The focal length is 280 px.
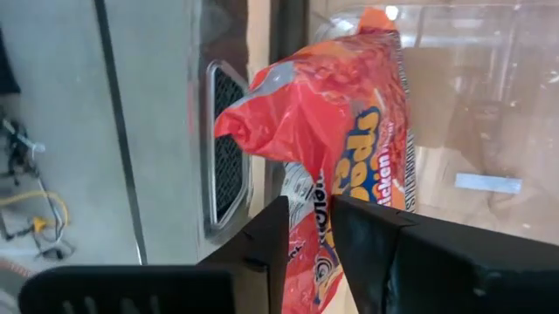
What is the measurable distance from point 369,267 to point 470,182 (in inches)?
5.80

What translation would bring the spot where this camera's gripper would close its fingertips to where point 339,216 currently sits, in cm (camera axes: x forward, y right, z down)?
(-2.3, 0.7, -0.2)

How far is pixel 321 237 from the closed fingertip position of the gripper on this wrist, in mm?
13

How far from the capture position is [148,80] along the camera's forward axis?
1.411m

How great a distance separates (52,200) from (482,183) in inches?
90.14

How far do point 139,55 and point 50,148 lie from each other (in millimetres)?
908

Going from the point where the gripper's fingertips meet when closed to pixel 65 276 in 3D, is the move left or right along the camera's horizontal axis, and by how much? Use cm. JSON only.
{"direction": "left", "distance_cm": 3.7}

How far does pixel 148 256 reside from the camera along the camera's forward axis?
69.86 inches

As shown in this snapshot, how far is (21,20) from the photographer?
63.78 inches

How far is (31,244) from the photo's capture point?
190.5cm

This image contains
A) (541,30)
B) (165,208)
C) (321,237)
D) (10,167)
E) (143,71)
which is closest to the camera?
(321,237)

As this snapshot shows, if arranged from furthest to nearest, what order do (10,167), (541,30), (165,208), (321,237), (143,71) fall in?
(10,167) → (165,208) → (143,71) → (541,30) → (321,237)

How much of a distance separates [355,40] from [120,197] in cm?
181.9

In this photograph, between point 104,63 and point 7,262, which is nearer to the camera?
point 104,63

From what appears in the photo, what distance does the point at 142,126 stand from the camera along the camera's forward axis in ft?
4.990

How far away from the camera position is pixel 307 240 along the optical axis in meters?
0.109

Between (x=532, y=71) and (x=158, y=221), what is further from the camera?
(x=158, y=221)

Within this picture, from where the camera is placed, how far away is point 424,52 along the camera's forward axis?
0.168 m

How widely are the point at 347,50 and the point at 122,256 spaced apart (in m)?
1.979

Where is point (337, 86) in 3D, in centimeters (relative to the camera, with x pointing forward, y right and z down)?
(11.7, 2.3, -3.0)

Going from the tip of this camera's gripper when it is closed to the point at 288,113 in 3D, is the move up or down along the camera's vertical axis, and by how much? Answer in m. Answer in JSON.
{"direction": "up", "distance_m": 0.037}

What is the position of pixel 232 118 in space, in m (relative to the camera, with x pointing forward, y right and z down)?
(0.118, -0.021, -0.017)

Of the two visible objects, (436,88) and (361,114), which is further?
(436,88)

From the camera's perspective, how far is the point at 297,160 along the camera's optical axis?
109 millimetres

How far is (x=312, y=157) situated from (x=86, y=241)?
2.142 metres

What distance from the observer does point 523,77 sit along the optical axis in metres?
0.151

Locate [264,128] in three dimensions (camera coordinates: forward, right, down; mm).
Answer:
(114, -7, -12)
